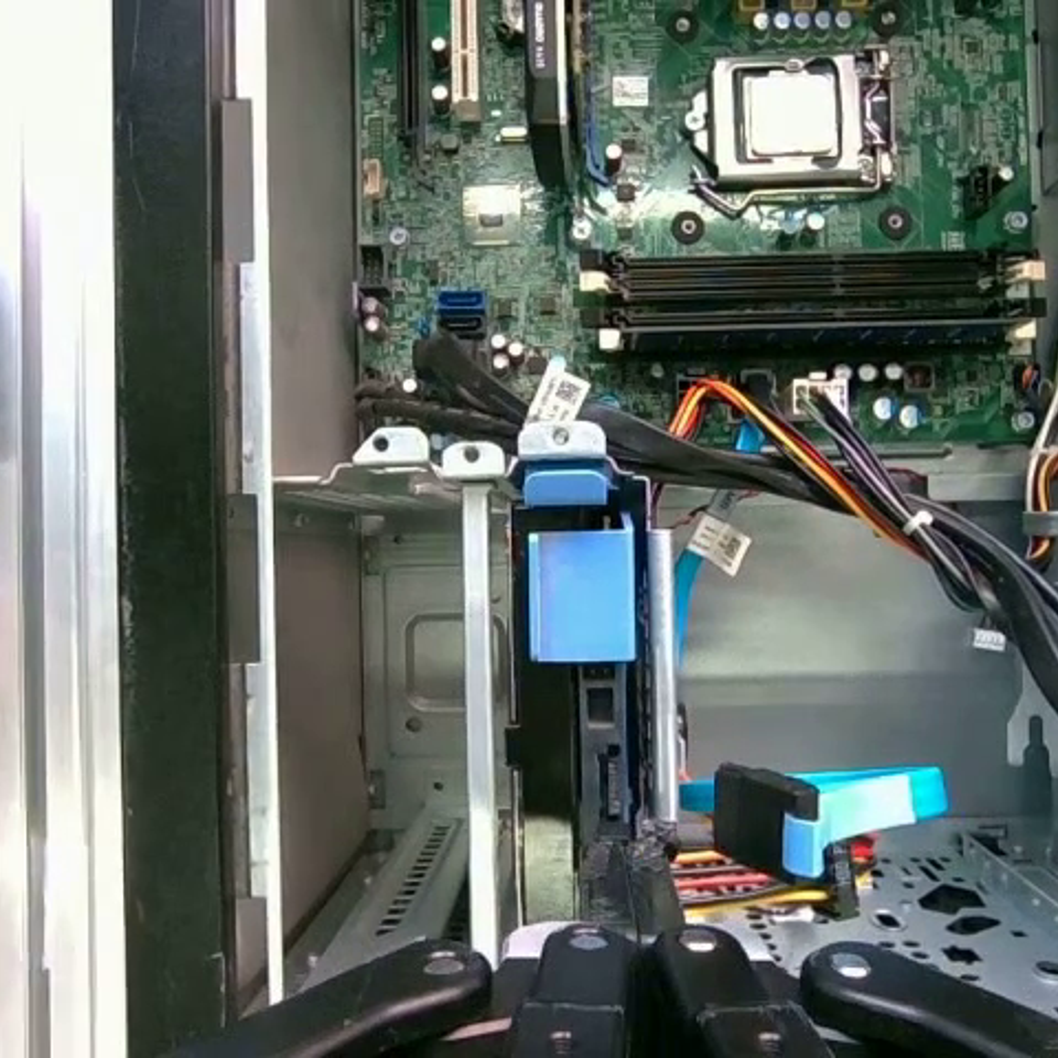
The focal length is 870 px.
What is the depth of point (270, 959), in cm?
16.5
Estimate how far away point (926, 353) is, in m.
0.31
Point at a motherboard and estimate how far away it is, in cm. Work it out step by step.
Position in the image: (649, 197)
Endpoints: (360, 223), (1034, 223)
Apparent size = 1034 − 360 = 674 px
Physical size ≈ 24.4 cm
Distance from the camera = focal length × physical size / apparent size = 870 × 24.4 / 674 = 31.5 cm
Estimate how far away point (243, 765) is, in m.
0.16
